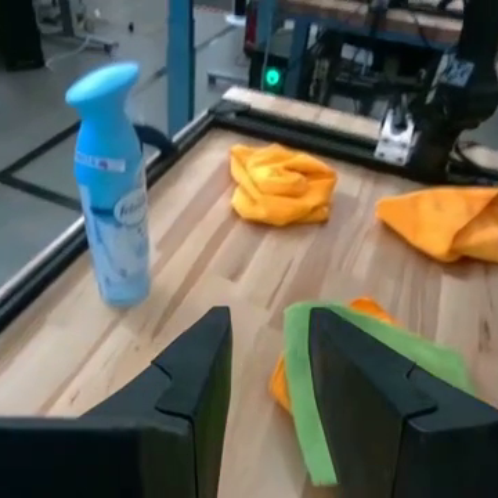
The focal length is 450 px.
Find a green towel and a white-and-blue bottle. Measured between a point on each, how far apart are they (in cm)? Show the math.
Green towel: pixel (432, 357), depth ≈ 40.8 cm
White-and-blue bottle: pixel (109, 168), depth ≈ 36.7 cm
Gap across the image ≈ 32.8 cm
Depth gap = 40.8 - 36.7 = 4.1 cm
Straight-line distance = sqrt(gap across the image^2 + depth gap^2) = sqrt(32.8^2 + 4.1^2) = 33.1 cm
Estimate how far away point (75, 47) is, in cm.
345.5
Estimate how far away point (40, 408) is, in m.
0.39
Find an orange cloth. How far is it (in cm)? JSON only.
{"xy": [457, 222], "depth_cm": 57.3}
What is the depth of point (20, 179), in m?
2.12
